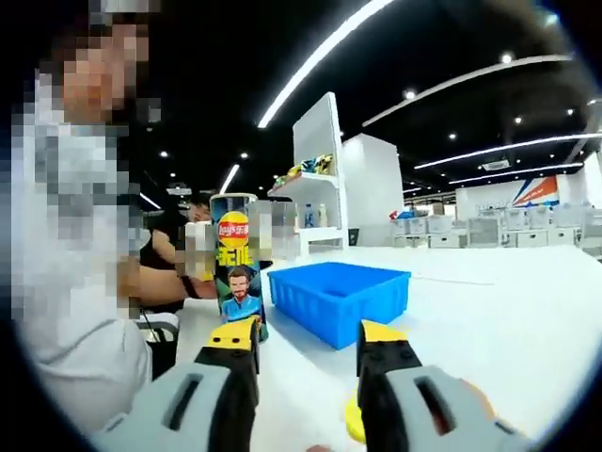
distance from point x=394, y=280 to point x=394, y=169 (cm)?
363.4 centimetres
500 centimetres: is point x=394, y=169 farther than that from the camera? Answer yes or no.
no
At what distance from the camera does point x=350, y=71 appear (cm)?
192.3 centimetres
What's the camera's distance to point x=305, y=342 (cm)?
24.2 centimetres
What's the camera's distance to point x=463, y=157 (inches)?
148.6 inches
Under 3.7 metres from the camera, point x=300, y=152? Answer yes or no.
yes
